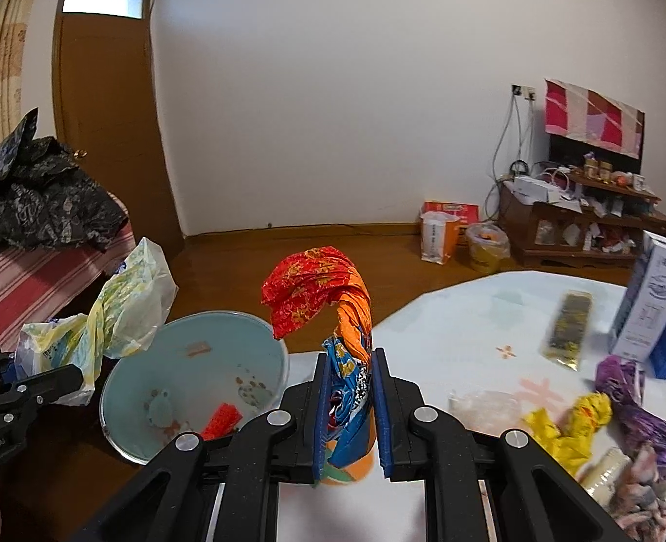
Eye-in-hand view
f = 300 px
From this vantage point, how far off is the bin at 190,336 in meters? 0.36 m.
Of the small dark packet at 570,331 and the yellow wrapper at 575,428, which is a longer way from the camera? The small dark packet.
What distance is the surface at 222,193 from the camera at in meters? 2.09 m.
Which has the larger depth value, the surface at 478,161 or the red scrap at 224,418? The surface at 478,161.
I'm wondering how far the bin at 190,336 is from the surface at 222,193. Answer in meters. 1.96 m.
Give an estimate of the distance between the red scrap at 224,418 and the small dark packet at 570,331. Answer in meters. 0.46 m.
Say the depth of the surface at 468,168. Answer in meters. 1.71 m.
